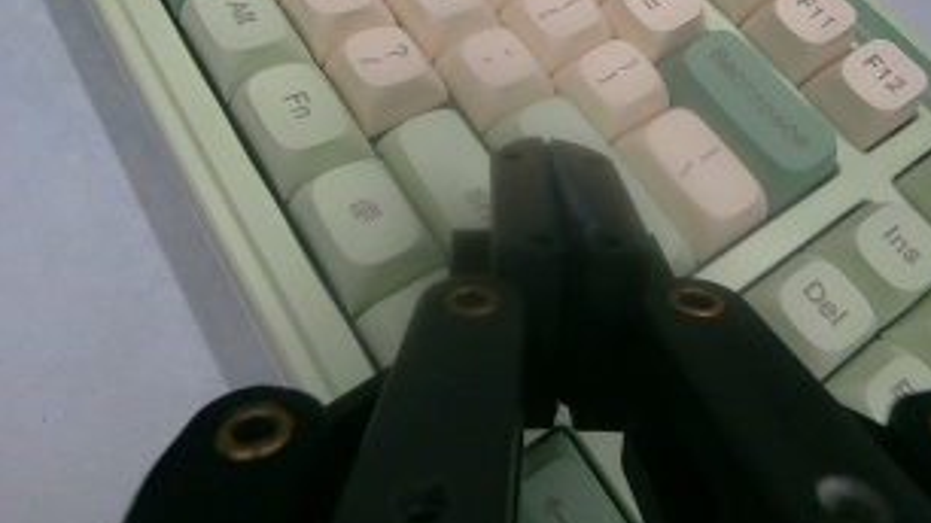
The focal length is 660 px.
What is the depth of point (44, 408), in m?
0.107
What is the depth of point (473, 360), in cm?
6.4
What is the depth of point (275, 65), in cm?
11.8
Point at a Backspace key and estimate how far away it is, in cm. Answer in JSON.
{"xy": [756, 120], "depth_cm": 12.4}
